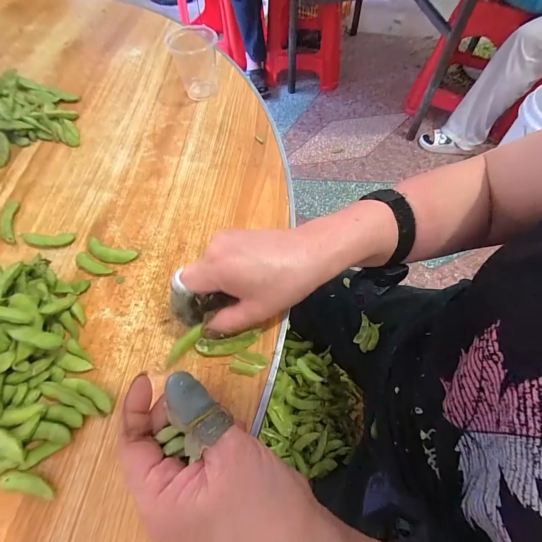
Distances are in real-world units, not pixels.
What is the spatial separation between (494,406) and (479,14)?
4.566 feet

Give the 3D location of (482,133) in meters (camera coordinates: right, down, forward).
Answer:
(0.842, -0.550, 1.222)

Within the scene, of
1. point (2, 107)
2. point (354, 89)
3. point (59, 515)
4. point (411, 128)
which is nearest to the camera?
point (59, 515)

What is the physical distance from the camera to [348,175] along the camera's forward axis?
4.231 ft

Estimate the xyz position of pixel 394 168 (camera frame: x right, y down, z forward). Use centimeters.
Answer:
(51.7, -43.1, 128.6)

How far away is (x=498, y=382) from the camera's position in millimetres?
212

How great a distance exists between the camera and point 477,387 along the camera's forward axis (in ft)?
0.741

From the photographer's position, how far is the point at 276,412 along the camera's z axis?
1.495 ft

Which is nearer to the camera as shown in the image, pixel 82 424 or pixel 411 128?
pixel 82 424

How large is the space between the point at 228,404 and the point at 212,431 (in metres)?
0.077

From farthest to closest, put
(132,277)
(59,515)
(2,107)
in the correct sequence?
(2,107) → (132,277) → (59,515)

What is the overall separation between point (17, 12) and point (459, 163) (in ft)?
2.432

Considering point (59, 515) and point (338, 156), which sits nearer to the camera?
point (59, 515)

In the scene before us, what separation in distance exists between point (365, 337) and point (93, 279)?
0.364 meters

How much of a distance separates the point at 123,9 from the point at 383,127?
118.9 cm

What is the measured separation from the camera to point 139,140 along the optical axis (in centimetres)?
38.9

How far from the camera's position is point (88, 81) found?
1.454ft

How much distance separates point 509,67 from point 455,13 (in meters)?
0.342

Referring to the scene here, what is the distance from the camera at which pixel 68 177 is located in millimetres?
362

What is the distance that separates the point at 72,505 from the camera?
0.217 metres

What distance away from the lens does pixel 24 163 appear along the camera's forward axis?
372 mm

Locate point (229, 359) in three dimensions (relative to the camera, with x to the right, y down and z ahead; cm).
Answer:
(-3.5, 7.5, 26.1)

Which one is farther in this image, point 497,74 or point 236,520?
point 497,74
